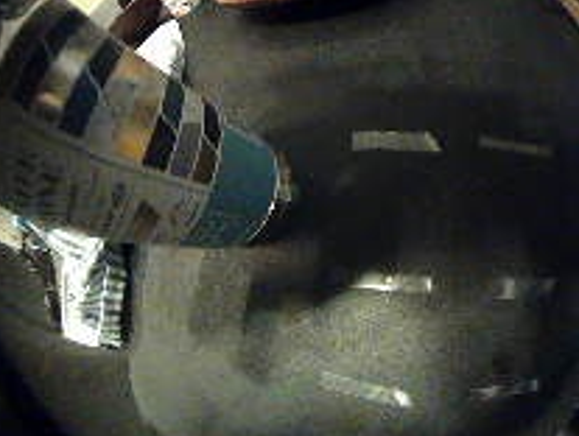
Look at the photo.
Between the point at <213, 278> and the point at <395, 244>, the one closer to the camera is the point at <395, 244>.
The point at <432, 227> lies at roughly 87 millimetres from the camera.
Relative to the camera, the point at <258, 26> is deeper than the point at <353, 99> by 54 millimetres.
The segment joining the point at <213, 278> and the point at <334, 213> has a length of 88 millimetres.
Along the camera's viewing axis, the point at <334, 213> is 109 millimetres out.
